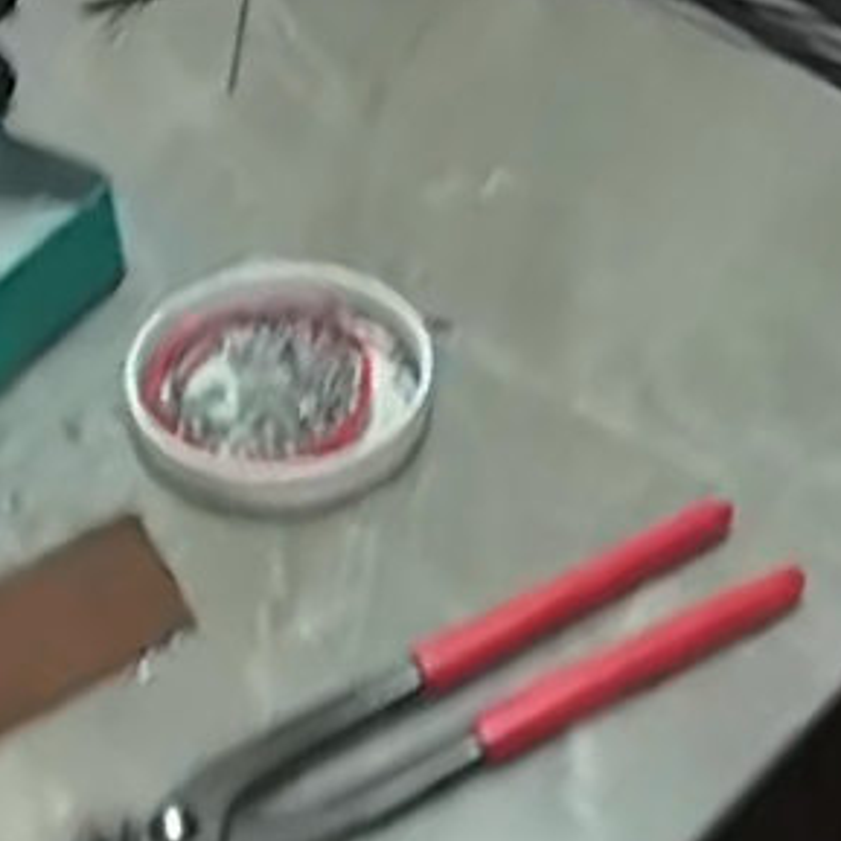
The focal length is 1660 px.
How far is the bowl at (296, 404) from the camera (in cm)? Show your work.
Edge pixels: (121, 384), (435, 384)
Actual span ≈ 9.2 cm
Span in the image = 435 - 121 = 314 px
Distance from the camera = focal length · actual span / span in the image = 1660 · 9.2 / 314 = 48.6 cm
